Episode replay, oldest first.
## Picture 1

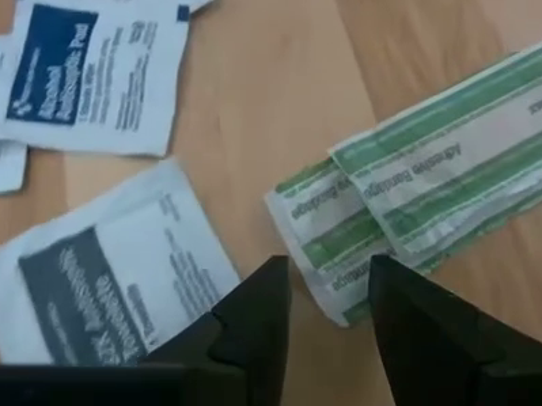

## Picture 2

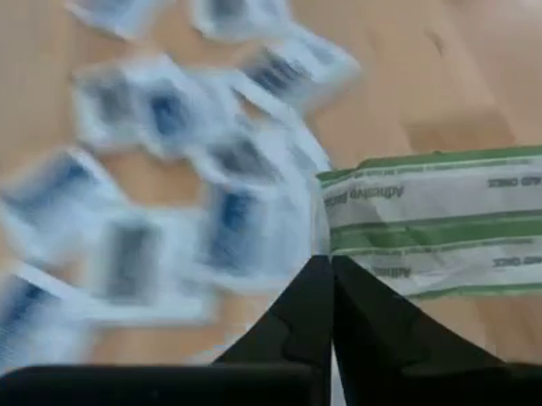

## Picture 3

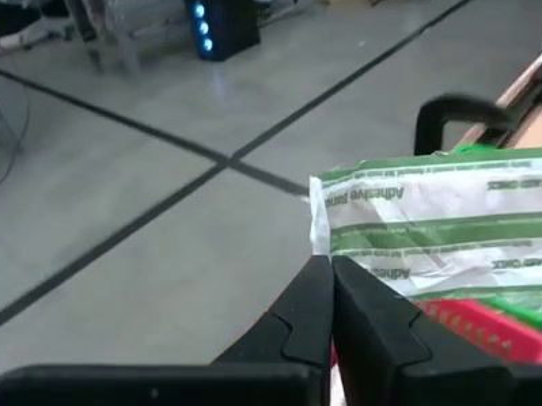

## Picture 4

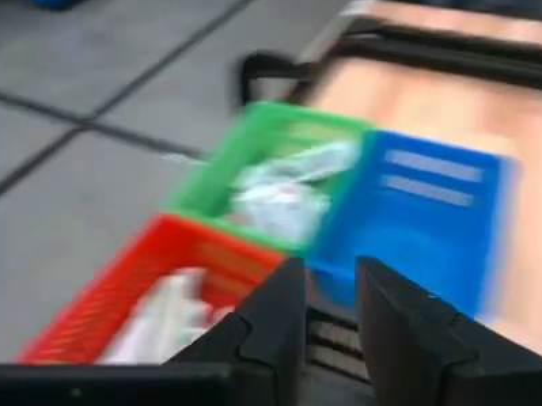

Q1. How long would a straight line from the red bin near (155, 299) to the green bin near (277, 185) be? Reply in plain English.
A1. ~14.0 cm

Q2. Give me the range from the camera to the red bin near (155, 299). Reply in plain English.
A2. 30.3 cm from the camera.

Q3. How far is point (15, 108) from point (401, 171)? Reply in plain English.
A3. Somewhere around 229.6 cm.

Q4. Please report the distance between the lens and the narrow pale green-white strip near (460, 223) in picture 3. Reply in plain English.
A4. The depth is 15.3 cm.

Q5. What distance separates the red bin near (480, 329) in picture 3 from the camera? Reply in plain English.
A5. I'd say 23.3 cm.

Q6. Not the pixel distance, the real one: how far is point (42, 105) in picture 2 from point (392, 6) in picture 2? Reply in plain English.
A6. roughly 19.8 cm

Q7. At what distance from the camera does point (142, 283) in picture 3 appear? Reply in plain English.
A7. Point (142, 283) in picture 3 sits about 158.1 cm away.

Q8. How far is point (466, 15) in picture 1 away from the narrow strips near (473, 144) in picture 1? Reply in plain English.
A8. Just about 3.9 cm.

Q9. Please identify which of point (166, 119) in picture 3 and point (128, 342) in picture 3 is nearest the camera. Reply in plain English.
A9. Point (128, 342) in picture 3 is closer.

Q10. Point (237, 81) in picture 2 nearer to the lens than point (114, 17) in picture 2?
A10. yes

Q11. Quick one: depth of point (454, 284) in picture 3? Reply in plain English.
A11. It's 15.2 cm away.

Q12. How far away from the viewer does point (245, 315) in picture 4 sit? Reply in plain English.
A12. Looks like 7.4 cm.

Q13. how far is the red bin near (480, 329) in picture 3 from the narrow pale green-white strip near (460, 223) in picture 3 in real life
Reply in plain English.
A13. I'd say 11.2 cm.

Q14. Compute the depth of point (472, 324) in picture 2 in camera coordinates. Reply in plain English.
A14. Point (472, 324) in picture 2 sits about 15.3 cm away.

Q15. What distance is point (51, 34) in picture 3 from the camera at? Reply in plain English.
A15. Roughly 453.6 cm.

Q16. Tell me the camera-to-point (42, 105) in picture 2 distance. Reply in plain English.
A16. It's 24.1 cm away.

